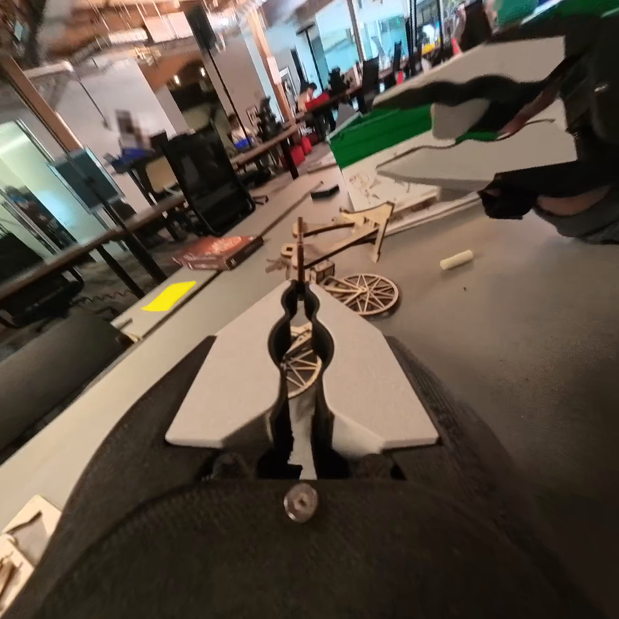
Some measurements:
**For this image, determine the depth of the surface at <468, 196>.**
It's 34 centimetres away.

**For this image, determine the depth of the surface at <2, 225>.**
It's 441 centimetres away.

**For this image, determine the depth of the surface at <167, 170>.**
It's 239 centimetres away.

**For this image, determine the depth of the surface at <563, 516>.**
It's 12 centimetres away.

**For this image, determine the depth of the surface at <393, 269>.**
It's 30 centimetres away.

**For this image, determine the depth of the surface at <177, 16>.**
It's 497 centimetres away.

